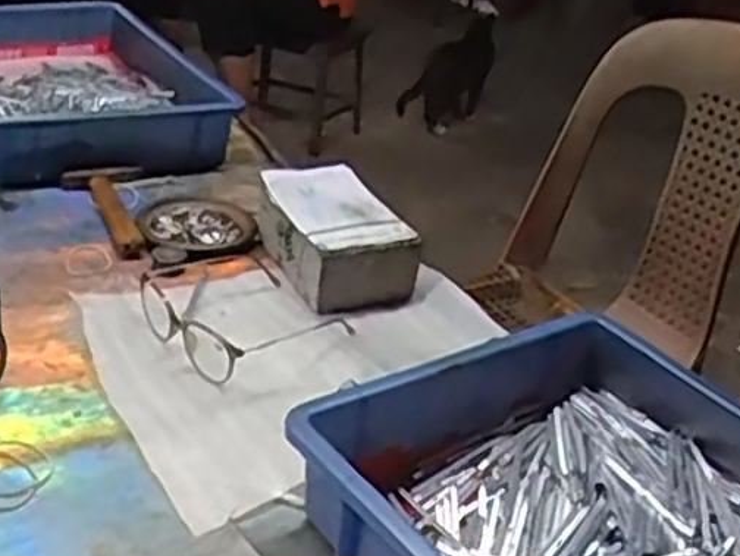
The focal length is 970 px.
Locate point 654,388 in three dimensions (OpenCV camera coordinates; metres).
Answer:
(0.202, 0.078, 0.695)

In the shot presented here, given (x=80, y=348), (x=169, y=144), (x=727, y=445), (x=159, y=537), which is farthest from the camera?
(x=169, y=144)

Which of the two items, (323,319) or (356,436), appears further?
(323,319)

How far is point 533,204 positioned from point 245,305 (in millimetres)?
444

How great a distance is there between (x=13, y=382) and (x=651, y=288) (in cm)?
74.4

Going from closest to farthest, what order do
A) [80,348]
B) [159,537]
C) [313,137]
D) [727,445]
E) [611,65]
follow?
[159,537] → [727,445] → [80,348] → [611,65] → [313,137]

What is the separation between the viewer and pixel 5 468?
612 millimetres

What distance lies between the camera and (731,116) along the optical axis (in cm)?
100.7

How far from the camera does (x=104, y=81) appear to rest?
1.165 metres

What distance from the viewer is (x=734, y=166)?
3.335 feet

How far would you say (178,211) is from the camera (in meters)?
0.920

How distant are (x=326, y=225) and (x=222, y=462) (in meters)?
0.248

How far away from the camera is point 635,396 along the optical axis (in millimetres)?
704

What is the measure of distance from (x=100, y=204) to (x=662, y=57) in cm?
60.0

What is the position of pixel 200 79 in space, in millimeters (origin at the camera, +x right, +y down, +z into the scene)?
(-193, -225, 1088)

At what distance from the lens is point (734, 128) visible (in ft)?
3.308

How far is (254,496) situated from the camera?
0.618 metres

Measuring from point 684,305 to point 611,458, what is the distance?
1.670 ft

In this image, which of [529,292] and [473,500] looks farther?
[529,292]

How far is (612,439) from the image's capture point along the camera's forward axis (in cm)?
67.4

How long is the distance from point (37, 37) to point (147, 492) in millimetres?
793

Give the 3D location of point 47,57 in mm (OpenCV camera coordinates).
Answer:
(-406, -277, 1201)
